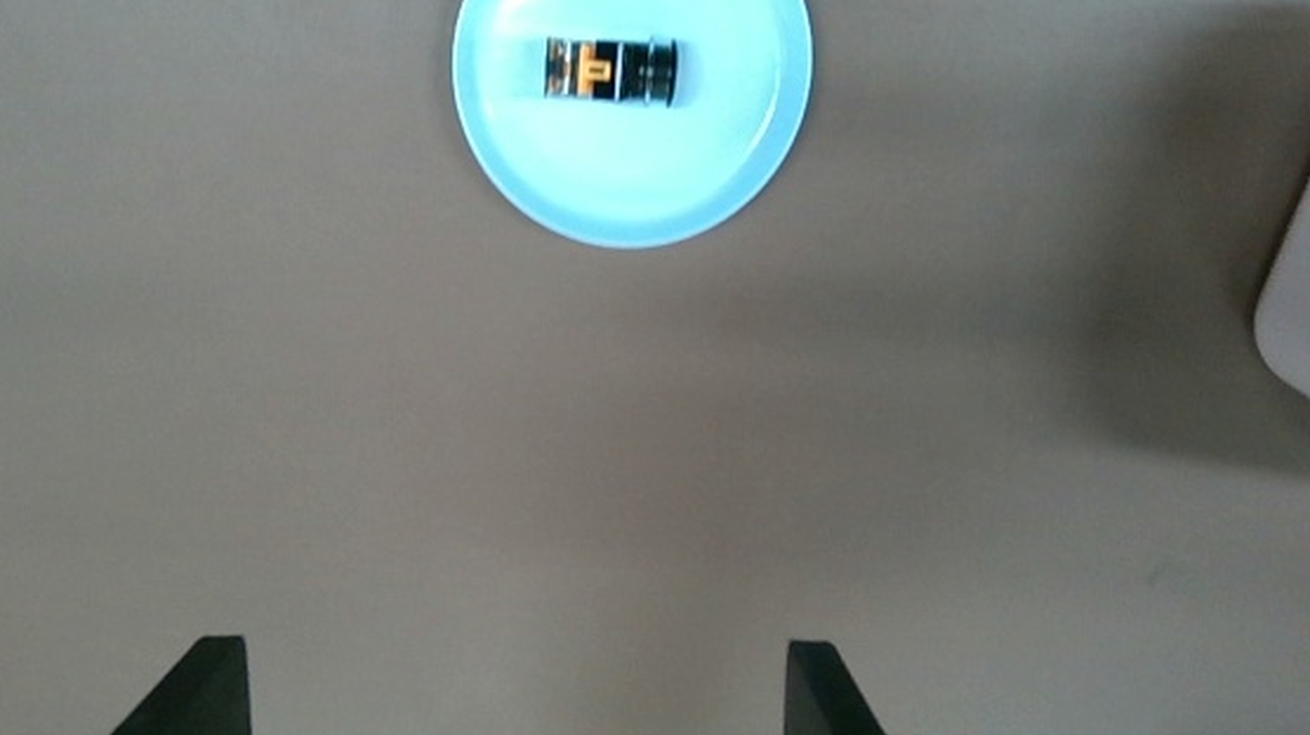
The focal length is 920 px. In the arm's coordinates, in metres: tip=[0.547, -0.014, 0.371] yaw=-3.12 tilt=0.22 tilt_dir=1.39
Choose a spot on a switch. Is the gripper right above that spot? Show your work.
Switch: at (611, 71)
Where the gripper would land: (584, 258)
Gap right in the image ≈ 0.016 m
Gap up in the image ≈ 0.103 m
Image right, in the arm's axes = (cos(yaw), sin(yaw)) = (cos(-3.12), sin(-3.12)) = (-1.000, -0.022)
Image up, in the arm's axes = (-sin(yaw), cos(yaw)) = (0.022, -1.000)
Move = gap right * image right + gap up * image up = 0.016 * (-1.000, -0.022) + 0.103 * (0.022, -1.000) = (-0.014, -0.103) m
Target = tip + move = (0.547, -0.014) + (-0.014, -0.103) = (0.533, -0.117) m
Distance to move = sqrt((-0.014)^2 + (-0.103)^2) = 0.104 m
Lined up (within 0.02 m)? 0.104 >= 0.02, so no
